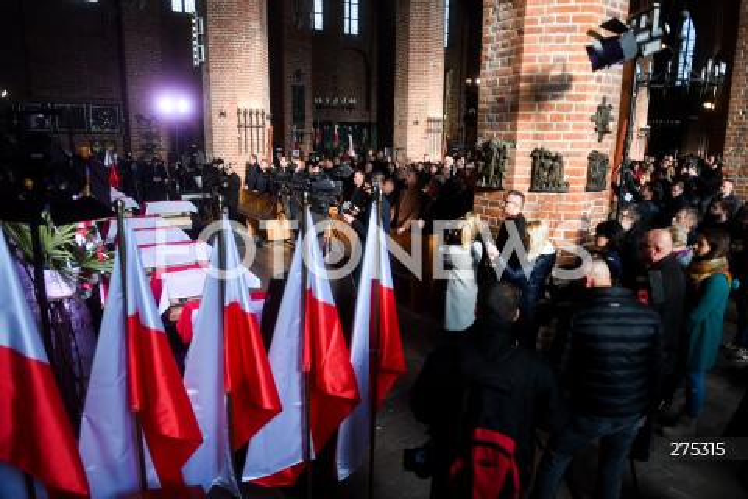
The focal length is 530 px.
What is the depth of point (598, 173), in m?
4.992
